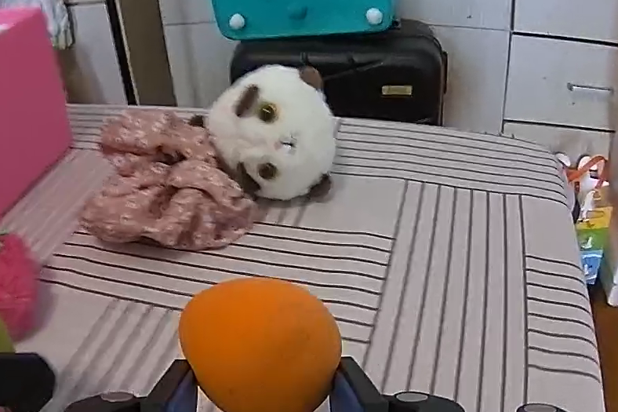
If a sonar at the camera pinged, whose echo would come back last, the white plush animal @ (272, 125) or the orange egg-shaped sponge? Answer in JSON. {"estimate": "the white plush animal"}
Rejecting the object shown lower in the frame, which of the orange egg-shaped sponge or the white plush animal would be chosen? Answer in JSON. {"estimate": "the white plush animal"}
Of the statements the orange egg-shaped sponge is nearer or the white plush animal is nearer, regarding closeness to the lens, which one holds? Answer in JSON. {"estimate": "the orange egg-shaped sponge is nearer"}
